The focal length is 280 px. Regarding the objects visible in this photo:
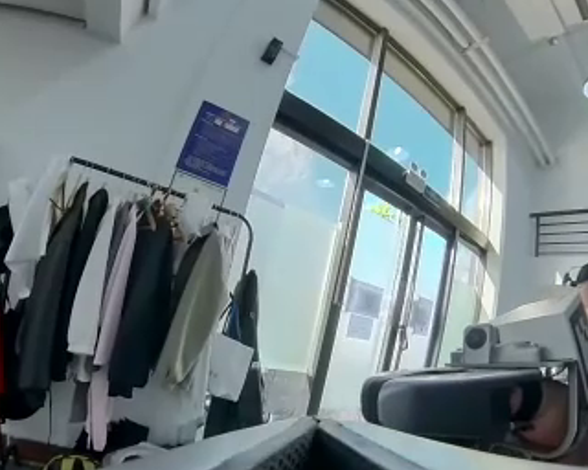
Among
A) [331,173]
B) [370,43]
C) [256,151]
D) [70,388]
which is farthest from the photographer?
[370,43]

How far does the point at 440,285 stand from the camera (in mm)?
3035

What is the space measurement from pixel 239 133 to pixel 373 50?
2.311 m

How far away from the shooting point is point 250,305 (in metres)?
1.398

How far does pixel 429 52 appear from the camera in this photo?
308.8 centimetres

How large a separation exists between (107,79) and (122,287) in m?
1.248

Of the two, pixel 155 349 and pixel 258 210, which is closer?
pixel 155 349

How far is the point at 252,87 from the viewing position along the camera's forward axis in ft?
5.946

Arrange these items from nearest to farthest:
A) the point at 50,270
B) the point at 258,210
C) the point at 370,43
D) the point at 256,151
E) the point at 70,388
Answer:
the point at 50,270 → the point at 70,388 → the point at 256,151 → the point at 258,210 → the point at 370,43

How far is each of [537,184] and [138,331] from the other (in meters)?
6.098

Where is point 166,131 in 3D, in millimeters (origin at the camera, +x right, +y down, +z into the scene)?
(-718, -604, 1521)

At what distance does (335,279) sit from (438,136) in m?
2.515

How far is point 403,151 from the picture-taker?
2940mm

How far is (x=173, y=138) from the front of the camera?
1.535 metres

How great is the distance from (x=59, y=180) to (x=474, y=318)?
447.9 centimetres

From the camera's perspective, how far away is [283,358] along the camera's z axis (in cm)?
206.9

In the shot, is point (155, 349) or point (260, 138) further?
point (260, 138)

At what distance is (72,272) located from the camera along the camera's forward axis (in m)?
0.874

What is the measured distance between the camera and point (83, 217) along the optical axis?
3.182 feet

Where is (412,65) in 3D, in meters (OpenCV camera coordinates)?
(1.490, -2.277, 3.308)

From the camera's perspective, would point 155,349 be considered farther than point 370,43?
No

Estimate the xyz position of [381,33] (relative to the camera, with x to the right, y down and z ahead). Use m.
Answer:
(0.993, -2.461, 3.013)

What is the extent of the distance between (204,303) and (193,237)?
29.0 centimetres
